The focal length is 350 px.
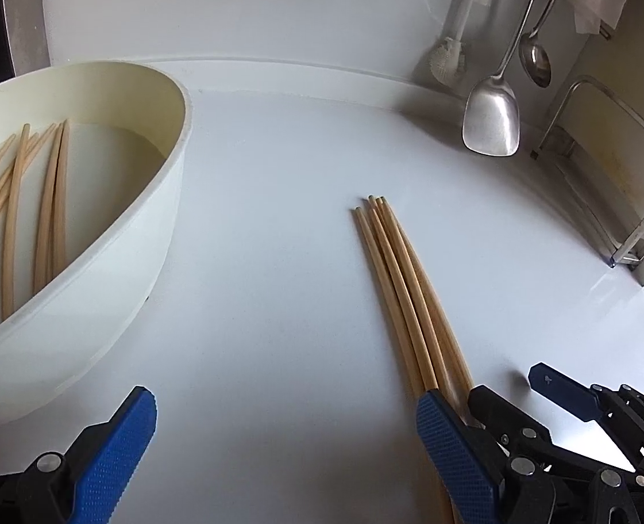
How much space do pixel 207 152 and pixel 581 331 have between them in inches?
13.89

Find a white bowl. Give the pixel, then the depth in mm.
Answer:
(149,233), 128 mm

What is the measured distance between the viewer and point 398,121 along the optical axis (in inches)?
15.60

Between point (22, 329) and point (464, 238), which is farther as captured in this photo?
point (464, 238)

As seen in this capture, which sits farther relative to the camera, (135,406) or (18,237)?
(18,237)

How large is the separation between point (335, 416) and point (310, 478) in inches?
1.31

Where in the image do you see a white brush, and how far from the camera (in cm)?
[451,54], 35.5 cm

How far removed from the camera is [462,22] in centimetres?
32.6

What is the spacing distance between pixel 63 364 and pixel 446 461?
0.140 metres

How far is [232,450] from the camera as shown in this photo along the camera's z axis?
135 mm

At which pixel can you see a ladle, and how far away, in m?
(537, 57), 0.309 m

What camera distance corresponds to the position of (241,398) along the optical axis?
0.501ft

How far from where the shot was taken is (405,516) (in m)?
0.129

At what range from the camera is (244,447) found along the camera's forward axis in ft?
0.452

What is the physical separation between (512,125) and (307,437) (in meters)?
0.402

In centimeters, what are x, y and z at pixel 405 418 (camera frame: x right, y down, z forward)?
(4.4, 7.8, 16.3)

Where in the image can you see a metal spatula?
(494, 112)

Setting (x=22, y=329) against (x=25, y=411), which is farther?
(x=25, y=411)

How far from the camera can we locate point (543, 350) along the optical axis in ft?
0.706

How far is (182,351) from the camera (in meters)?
0.161

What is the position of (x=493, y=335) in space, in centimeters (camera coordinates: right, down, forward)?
(11.6, 4.6, 21.2)
